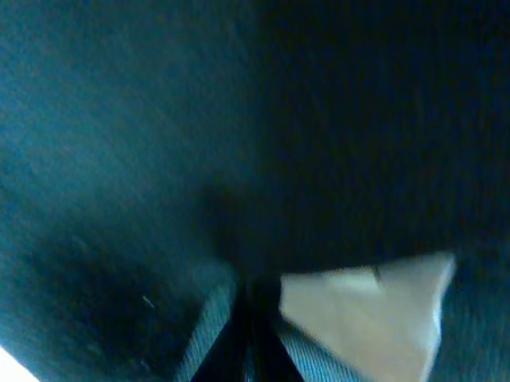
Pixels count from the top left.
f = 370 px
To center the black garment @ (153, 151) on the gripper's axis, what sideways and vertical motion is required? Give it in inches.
Move 1.2 in to the left and 1.5 in up.

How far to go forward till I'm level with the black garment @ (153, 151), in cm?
Estimated 4.0 cm.

